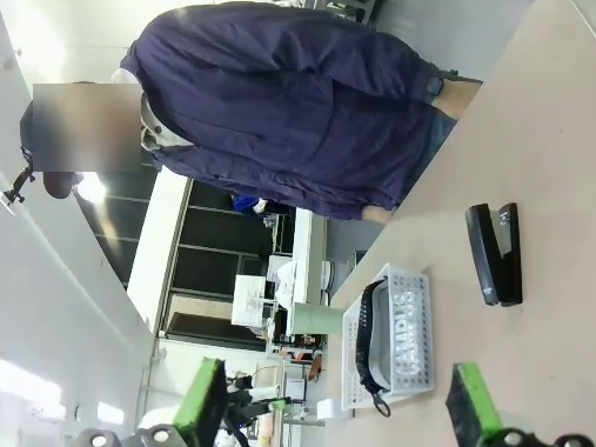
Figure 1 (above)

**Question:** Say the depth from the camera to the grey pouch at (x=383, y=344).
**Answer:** about 0.65 m

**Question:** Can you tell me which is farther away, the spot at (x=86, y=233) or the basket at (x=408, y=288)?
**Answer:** the spot at (x=86, y=233)

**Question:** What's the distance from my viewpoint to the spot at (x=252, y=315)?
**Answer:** about 4.05 m

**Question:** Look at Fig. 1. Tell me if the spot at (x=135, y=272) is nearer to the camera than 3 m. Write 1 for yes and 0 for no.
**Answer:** 0

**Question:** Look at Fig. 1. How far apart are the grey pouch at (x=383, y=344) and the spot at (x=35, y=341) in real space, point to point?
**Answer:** about 2.45 m

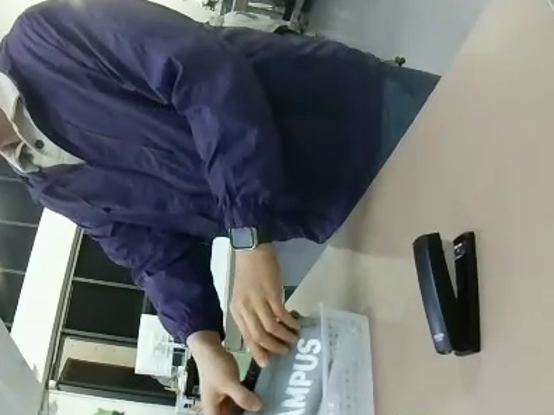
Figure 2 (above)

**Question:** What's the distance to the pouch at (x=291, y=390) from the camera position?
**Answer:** about 0.66 m

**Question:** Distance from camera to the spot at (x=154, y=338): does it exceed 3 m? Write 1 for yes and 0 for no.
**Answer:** 1

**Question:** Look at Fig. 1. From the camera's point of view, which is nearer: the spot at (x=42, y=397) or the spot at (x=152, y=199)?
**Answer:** the spot at (x=42, y=397)

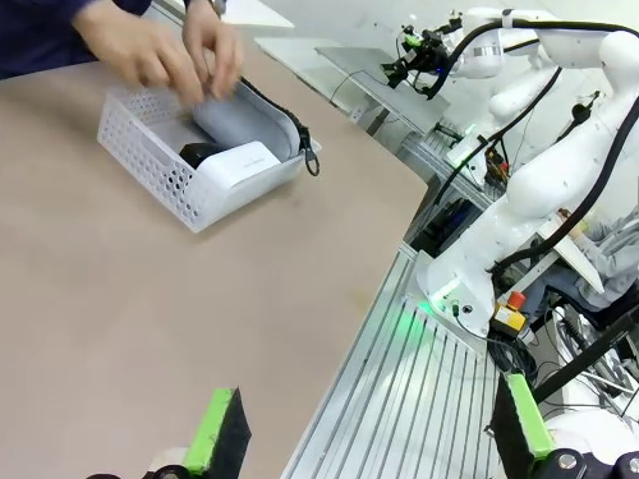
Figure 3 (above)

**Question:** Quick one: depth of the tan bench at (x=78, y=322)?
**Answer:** about 0.37 m

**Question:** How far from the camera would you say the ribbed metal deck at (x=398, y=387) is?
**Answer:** about 0.75 m

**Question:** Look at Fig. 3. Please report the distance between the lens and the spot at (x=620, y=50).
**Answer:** about 0.65 m

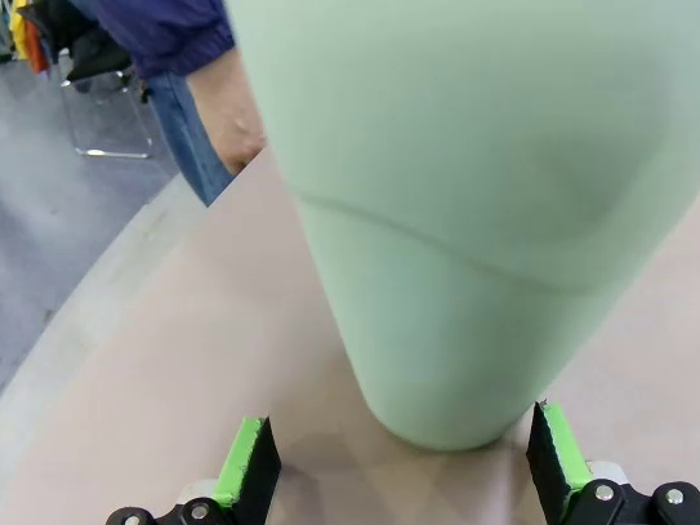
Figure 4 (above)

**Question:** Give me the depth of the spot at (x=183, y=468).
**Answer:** about 0.15 m

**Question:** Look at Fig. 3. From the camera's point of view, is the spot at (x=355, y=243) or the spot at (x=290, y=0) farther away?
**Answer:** the spot at (x=290, y=0)

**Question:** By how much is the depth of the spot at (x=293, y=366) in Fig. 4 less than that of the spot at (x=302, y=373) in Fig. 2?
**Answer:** 0.49 m

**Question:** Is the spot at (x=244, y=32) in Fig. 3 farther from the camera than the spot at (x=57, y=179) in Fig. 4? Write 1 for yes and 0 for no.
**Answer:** 0

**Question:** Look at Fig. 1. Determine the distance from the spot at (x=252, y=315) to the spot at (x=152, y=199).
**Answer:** about 2.11 m

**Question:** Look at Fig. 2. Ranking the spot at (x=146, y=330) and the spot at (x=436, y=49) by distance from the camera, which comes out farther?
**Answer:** the spot at (x=146, y=330)

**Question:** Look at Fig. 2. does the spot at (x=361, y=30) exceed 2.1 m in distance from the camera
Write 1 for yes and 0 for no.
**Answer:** 1

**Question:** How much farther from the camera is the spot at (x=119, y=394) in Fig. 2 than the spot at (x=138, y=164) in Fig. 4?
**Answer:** 2.65 m

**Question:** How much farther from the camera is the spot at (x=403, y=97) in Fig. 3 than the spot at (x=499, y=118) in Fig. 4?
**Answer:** 2.03 m

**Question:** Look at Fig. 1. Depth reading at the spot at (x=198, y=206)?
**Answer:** about 5.29 m

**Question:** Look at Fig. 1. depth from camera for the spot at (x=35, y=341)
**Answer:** about 2.25 m

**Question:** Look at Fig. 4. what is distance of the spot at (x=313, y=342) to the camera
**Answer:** about 0.18 m

